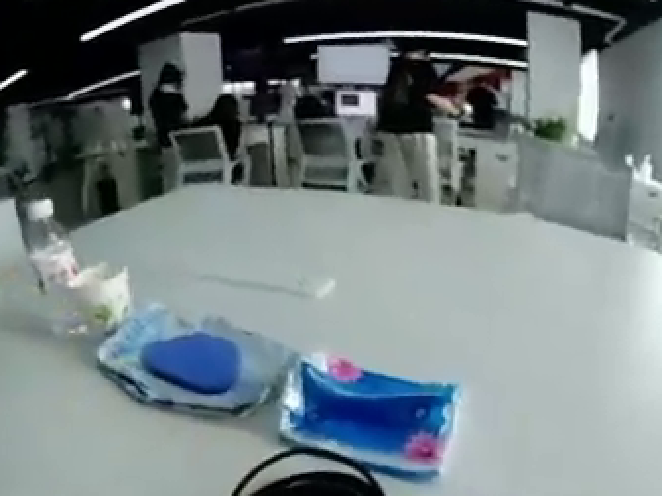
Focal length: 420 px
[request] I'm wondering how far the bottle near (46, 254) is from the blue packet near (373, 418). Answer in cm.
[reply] Roughly 39.8 cm in a straight line.
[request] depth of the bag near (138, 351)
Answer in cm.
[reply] Its depth is about 39.5 cm.
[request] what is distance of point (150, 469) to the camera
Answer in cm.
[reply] Around 25.9 cm.
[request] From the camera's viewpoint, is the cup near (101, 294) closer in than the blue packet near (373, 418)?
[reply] no
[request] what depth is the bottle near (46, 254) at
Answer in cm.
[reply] It's roughly 40.2 cm from the lens.
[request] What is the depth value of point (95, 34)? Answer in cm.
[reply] 436.5 cm from the camera.
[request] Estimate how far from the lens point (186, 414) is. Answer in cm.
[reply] Its depth is about 32.2 cm.
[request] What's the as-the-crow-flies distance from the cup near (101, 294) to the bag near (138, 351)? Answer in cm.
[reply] I'd say 7.8 cm.
